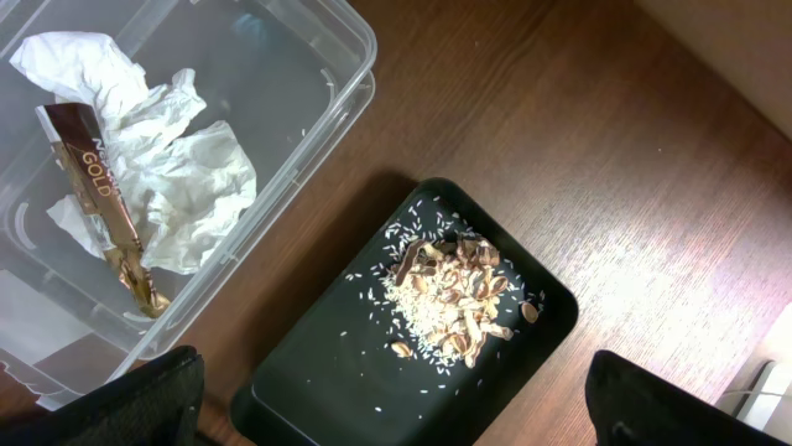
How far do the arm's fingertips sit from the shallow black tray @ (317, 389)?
30.6 cm
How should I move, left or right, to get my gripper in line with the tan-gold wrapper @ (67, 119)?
left
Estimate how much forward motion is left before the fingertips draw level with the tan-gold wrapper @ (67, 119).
20.7 cm
